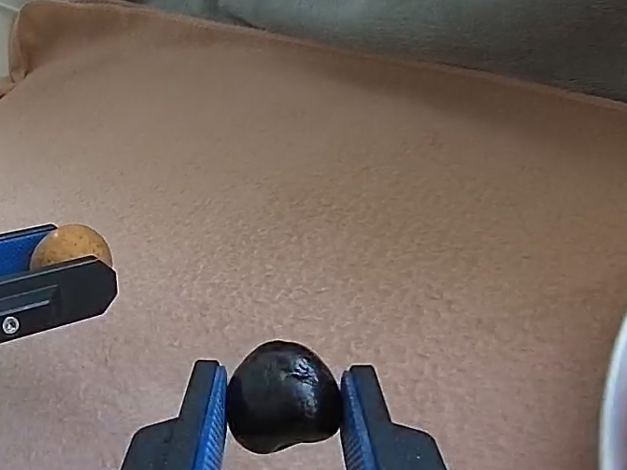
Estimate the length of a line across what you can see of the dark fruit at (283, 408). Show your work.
Physical span ≈ 2.2 cm
Opposite edges: (267, 343), (292, 444)
Span in the image = √((292 − 267)² + (444 − 343)²) = 104 px
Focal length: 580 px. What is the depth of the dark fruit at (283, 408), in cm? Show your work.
Depth = focal length × physical span ÷ span in the image = 580 × 2.2 ÷ 104 = 12.3 cm
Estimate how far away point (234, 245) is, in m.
0.238
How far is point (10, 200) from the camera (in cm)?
29.6
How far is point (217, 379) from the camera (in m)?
0.115
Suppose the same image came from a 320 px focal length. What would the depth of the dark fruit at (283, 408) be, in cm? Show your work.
Depth = focal length × physical span ÷ span in the image = 320 × 2.2 ÷ 104 = 6.8 cm
